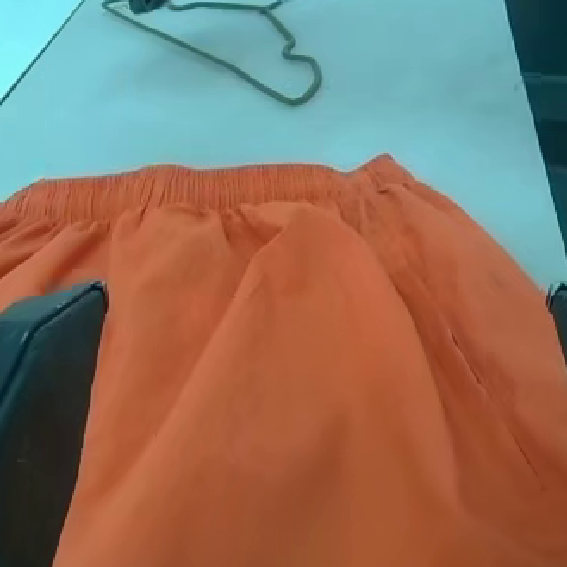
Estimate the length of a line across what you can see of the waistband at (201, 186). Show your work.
Real size ≈ 22.9 cm
Opposite edges: (5, 203), (405, 169)
Size in the image = √((405 - 5)² + (203 - 169)²) = 401 px
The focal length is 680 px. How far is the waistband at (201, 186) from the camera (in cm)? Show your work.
Depth = focal length · real size / size in the image = 680 · 22.9 / 401 = 38.8 cm
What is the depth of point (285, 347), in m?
0.276
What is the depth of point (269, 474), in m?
0.232
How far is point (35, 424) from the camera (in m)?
0.073
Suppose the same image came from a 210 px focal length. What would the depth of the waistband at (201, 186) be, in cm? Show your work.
Depth = focal length · real size / size in the image = 210 · 22.9 / 401 = 12.0 cm
